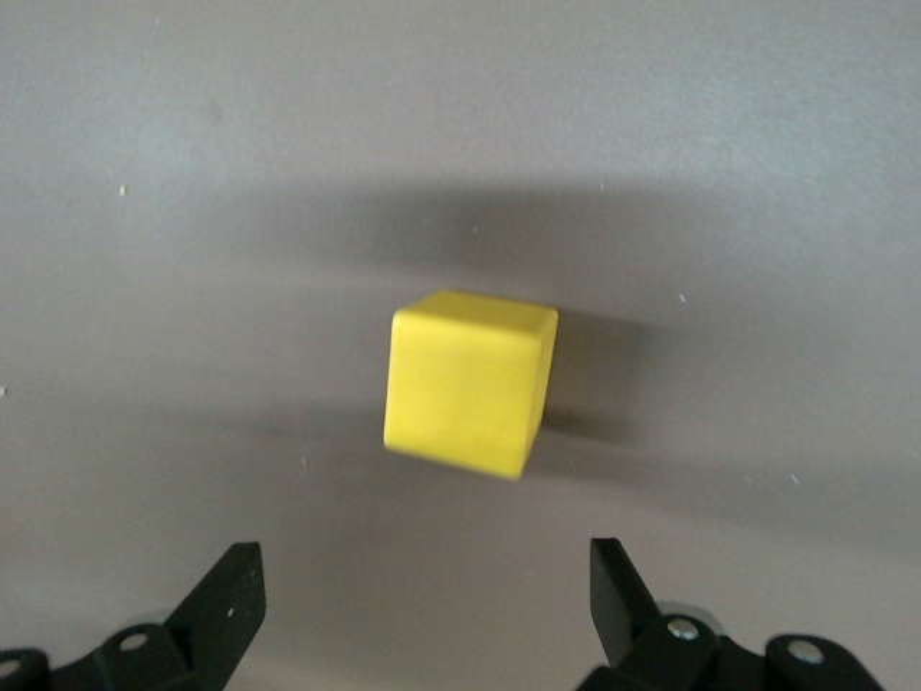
**Question:** In the camera's picture, would you move the gripper up or down to point at the yellow block?
**Answer:** up

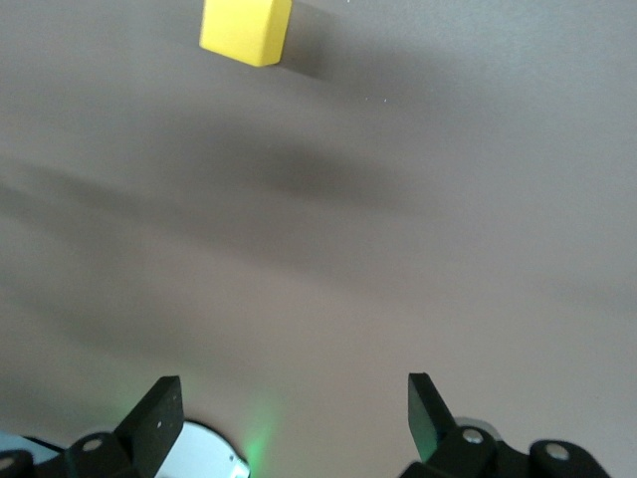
**Question:** In the camera's picture, would you move the gripper up or down to point at the yellow block?
**Answer:** up

